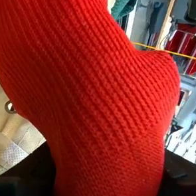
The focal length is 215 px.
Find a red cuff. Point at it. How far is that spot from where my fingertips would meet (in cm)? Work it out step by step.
Where the fingertips would meet: pixel (93, 134), depth ≈ 10.9 cm
Red cuff: pixel (78, 76), depth ≈ 5.9 cm
Ahead = object depth - fingertip depth = 5.9 - 10.9 = -5.0 cm
Right of the fingertips ≈ -0.9 cm
Down from the fingertips ≈ -2.4 cm
Distance = √(ahead² + right² + down²) = √((-5.0)² + (-0.9)² + (-2.4)²) = 5.6 cm
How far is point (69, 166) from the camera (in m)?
0.06
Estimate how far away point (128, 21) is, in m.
0.63
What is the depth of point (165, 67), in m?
0.06
